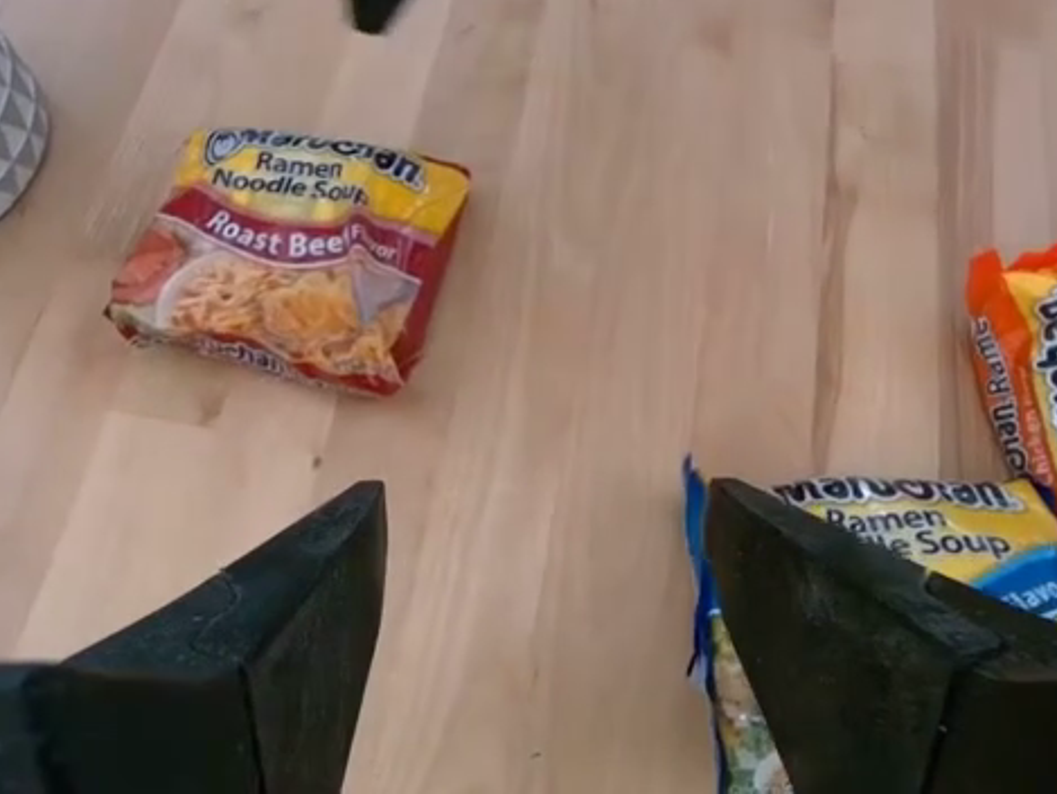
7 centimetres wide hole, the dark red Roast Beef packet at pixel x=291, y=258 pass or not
no

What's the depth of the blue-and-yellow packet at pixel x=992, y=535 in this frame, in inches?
9.0 inches

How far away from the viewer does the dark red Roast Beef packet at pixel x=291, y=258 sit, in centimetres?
28.2 centimetres

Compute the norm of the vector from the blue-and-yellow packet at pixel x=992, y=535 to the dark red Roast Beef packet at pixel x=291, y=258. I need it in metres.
0.260 metres

